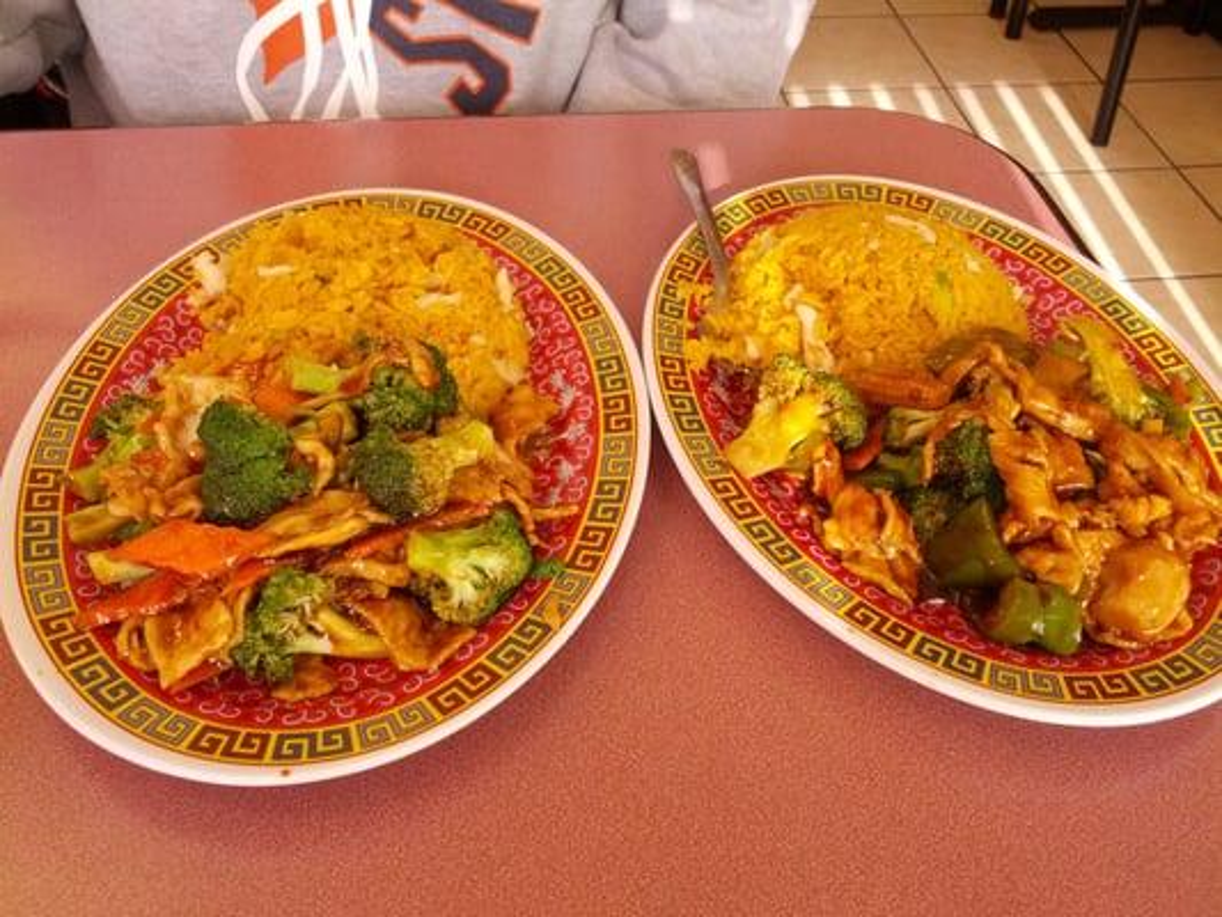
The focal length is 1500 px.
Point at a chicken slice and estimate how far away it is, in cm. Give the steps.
Position in the image: (874, 539)
Edge pixels: (840, 491), (915, 597)
Span in the image = sqrt((915 - 840)^2 + (597 - 491)^2) = 130 px
Physical span: about 5.5 cm
Distance = focal length * physical span / span in the image = 1500 * 5.5 / 130 = 63.5 cm
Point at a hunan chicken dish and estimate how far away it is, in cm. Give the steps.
Position in the image: (322, 461)
Edge pixels: (143, 668), (491, 260)
Span in the image = sqrt((491 - 143)^2 + (668 - 260)^2) = 536 px
Physical span: about 22.2 cm
Distance = focal length * physical span / span in the image = 1500 * 22.2 / 536 = 62.1 cm
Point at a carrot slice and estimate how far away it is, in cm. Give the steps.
Position in the image: (191, 549)
Edge pixels: (108, 551), (273, 539)
Span in the image = sqrt((273 - 108)^2 + (551 - 539)^2) = 165 px
Physical span: about 6.5 cm
Distance = focal length * physical span / span in the image = 1500 * 6.5 / 165 = 59.1 cm
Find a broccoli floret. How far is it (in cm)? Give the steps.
Position in the image: (416, 466)
Edge pixels: (356, 482), (494, 443)
Span in the image = sqrt((494 - 356)^2 + (482 - 443)^2) = 143 px
Physical span: about 5.8 cm
Distance = focal length * physical span / span in the image = 1500 * 5.8 / 143 = 60.8 cm
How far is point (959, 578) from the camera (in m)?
0.629
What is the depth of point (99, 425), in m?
0.657
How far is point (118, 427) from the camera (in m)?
0.651
